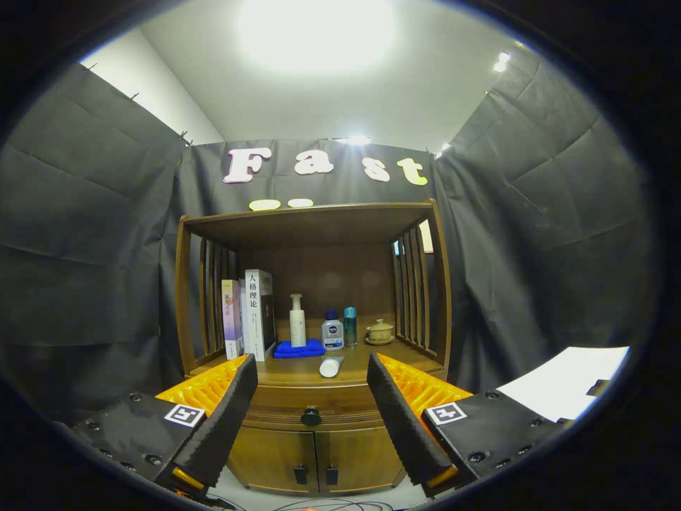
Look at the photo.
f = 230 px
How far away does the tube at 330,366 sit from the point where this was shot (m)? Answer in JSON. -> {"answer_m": 0.407}
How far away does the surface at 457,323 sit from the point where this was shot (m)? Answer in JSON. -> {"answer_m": 1.119}
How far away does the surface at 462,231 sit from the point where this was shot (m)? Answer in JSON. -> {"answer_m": 1.262}
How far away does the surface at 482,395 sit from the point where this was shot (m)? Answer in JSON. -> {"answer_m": 0.068}
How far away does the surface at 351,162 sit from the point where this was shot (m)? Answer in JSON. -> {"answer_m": 1.543}
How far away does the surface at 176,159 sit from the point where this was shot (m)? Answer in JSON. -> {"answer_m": 1.169}
